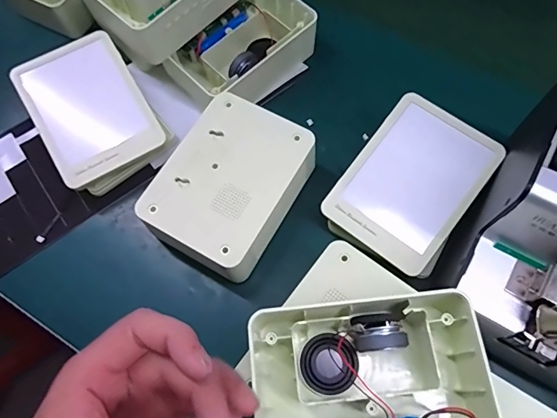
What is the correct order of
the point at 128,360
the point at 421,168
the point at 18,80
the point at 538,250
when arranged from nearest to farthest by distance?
the point at 128,360 → the point at 538,250 → the point at 421,168 → the point at 18,80

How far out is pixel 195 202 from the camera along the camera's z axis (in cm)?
35.6

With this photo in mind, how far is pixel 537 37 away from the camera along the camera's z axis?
0.49 m

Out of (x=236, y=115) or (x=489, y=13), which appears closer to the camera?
(x=236, y=115)

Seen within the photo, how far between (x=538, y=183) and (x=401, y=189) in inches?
4.99

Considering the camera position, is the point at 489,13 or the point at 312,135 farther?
the point at 489,13

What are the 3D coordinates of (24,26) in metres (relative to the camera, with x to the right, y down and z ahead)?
(-0.310, -0.222, 0.525)

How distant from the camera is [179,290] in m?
0.39

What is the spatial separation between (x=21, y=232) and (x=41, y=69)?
0.16 meters

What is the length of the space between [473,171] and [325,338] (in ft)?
0.62

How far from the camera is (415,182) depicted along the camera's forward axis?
0.37m

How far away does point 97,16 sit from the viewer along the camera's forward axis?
1.396ft

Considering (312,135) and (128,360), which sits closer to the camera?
(128,360)

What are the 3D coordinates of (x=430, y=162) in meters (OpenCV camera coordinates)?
(0.131, -0.040, 0.371)

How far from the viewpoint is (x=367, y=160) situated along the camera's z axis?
37.7cm

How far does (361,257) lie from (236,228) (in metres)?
0.10

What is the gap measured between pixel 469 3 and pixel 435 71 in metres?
0.10

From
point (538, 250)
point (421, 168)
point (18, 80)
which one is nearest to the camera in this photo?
point (538, 250)

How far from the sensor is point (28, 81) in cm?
41.5

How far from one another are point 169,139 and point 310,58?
0.18m

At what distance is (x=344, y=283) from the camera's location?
330 mm

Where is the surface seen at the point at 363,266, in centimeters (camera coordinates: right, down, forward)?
(6.6, 4.4, 33.4)

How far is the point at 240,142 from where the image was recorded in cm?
37.5
